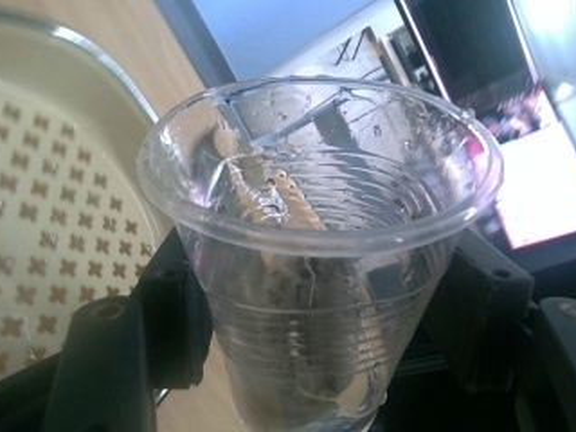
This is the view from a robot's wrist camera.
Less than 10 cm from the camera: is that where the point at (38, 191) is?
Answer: No
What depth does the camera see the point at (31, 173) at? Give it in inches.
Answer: 5.8 in
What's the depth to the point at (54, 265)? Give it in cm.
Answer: 14.4 cm
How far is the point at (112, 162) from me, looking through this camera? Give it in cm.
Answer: 18.3 cm
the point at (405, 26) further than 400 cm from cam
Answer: No
